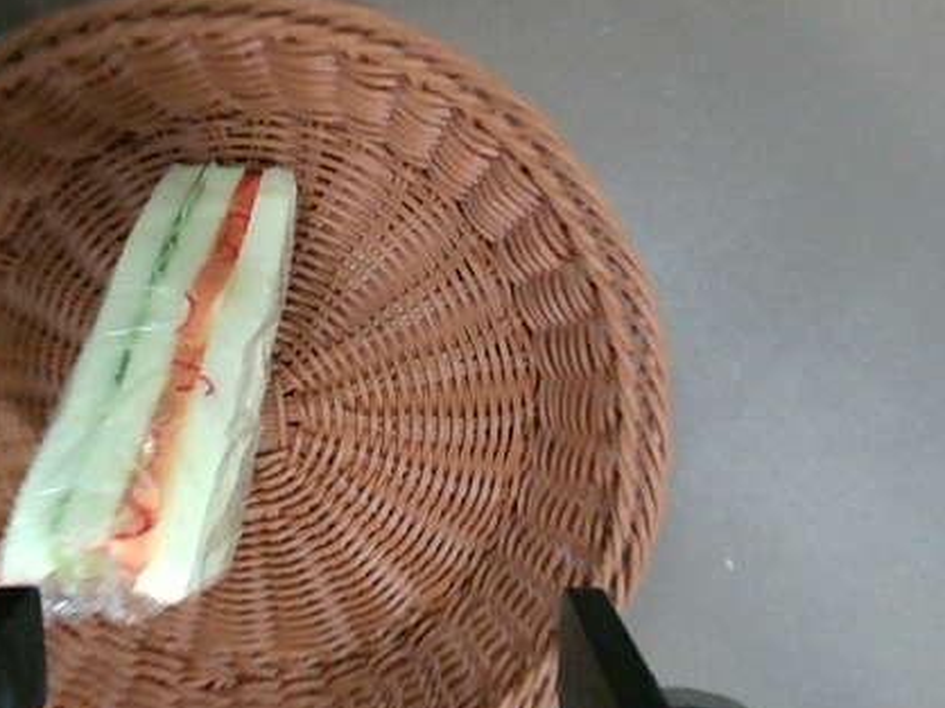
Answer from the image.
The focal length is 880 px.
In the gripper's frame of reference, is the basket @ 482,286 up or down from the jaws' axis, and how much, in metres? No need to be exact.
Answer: up: 0.04 m
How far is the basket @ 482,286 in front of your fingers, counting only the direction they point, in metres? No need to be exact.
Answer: about 0.17 m
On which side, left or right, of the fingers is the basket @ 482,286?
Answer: right
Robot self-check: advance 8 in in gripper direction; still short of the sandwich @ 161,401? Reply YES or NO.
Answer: NO
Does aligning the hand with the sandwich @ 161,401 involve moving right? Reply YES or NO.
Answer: NO
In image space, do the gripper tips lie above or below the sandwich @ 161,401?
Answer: below
